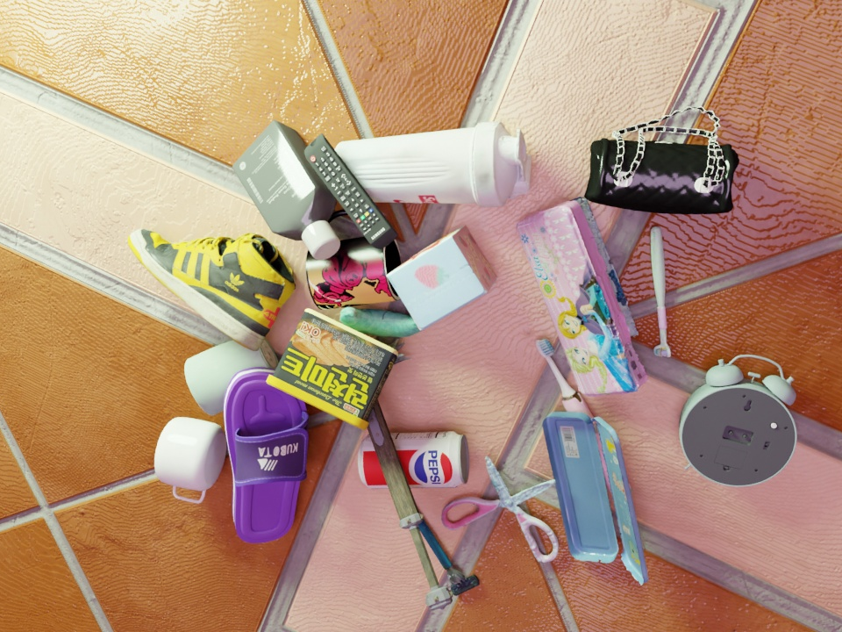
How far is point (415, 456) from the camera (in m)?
0.995
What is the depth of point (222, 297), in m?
0.979
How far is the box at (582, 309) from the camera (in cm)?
94.0
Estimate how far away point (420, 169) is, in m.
0.877
